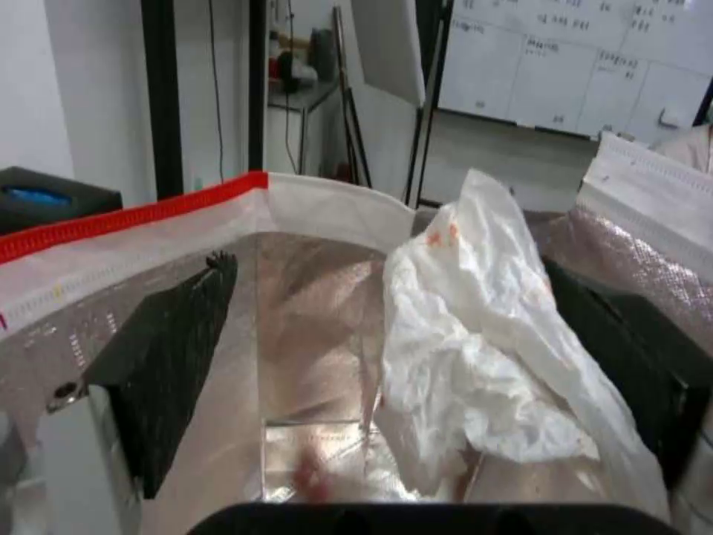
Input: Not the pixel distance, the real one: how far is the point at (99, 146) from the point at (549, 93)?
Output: 2.40 metres
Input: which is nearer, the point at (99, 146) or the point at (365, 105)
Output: The point at (99, 146)
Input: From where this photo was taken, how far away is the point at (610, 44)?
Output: 2.14 metres
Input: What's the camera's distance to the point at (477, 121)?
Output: 2.49 metres
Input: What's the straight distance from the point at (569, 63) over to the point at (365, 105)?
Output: 1.29 metres
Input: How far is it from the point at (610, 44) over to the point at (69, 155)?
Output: 2.66 metres
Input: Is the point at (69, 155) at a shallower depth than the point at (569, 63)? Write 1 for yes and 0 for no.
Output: 1
